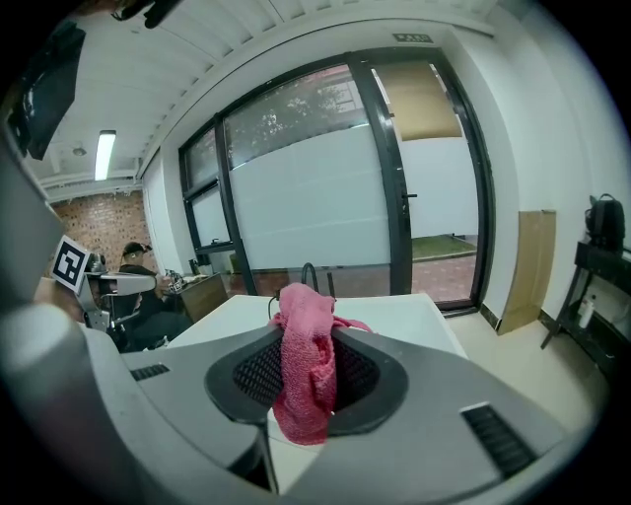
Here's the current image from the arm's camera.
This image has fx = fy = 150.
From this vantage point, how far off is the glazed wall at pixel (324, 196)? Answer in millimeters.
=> 1145
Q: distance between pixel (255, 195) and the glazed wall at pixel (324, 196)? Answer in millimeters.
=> 666
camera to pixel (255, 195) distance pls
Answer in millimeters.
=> 1307
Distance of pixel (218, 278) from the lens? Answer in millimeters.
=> 1247
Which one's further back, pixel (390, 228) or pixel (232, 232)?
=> pixel (232, 232)
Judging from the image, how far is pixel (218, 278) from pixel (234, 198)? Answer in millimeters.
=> 817
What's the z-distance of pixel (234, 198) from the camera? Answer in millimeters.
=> 1381
